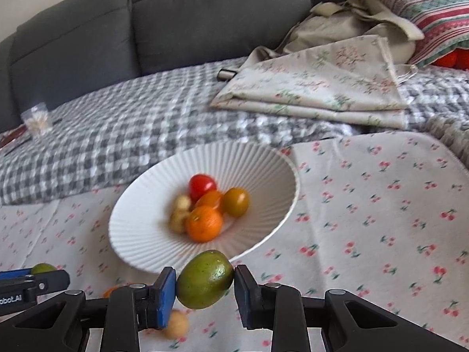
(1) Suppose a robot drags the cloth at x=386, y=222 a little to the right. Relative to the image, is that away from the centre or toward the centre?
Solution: away from the centre
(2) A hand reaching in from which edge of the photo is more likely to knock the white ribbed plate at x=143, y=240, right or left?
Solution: left
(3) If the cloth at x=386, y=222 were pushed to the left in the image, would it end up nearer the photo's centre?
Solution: yes
